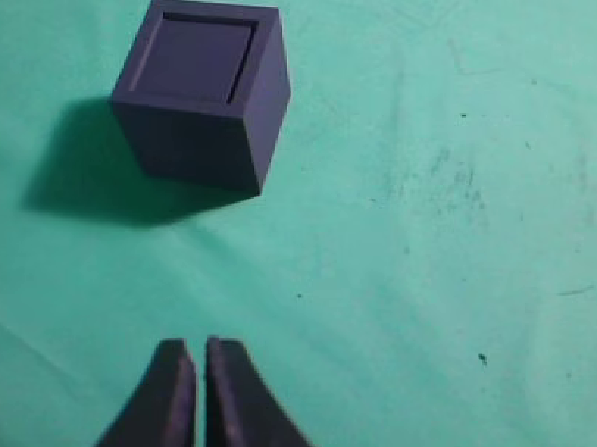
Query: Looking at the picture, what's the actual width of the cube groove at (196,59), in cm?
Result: 5.5 centimetres
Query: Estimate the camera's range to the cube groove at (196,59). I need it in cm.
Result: 40.8 centimetres
